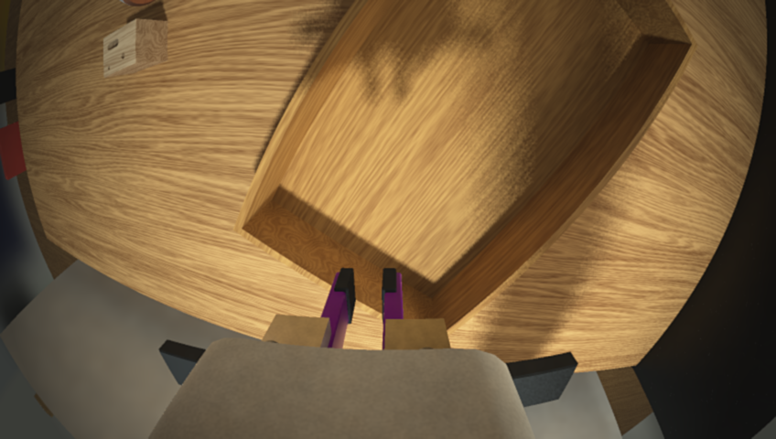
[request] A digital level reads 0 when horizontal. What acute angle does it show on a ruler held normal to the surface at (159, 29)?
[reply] 0 deg
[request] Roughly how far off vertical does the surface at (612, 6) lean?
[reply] 89 deg
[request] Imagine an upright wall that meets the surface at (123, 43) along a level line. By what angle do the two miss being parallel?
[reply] 90 deg
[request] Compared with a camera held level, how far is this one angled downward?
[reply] 63 deg
